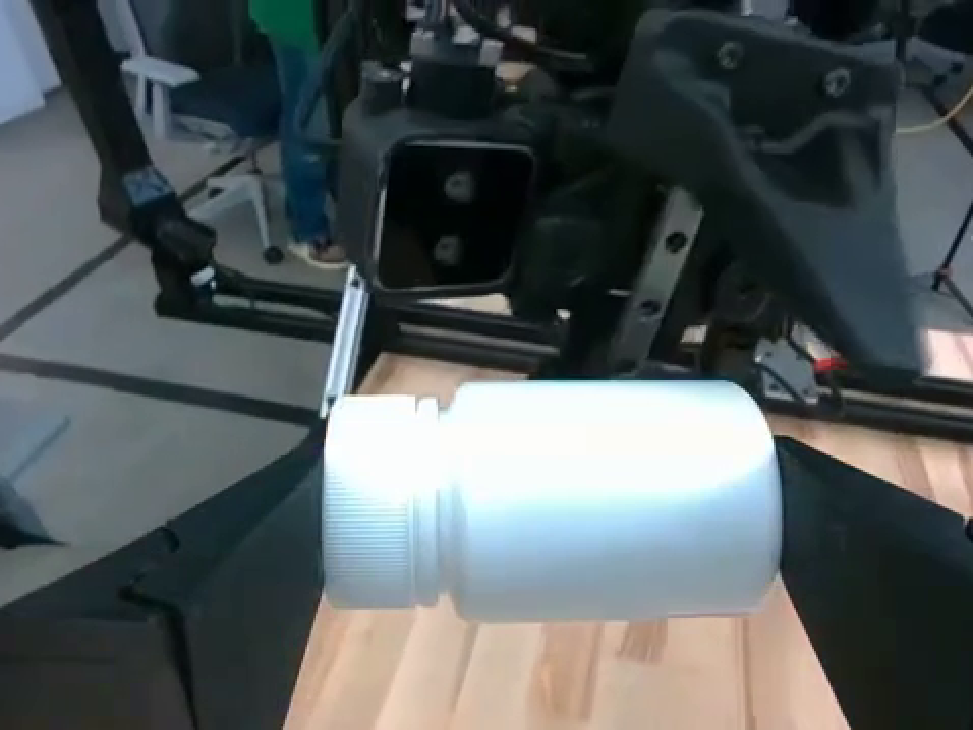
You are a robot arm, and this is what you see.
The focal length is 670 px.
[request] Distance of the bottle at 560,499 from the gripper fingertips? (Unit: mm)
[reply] 12 mm
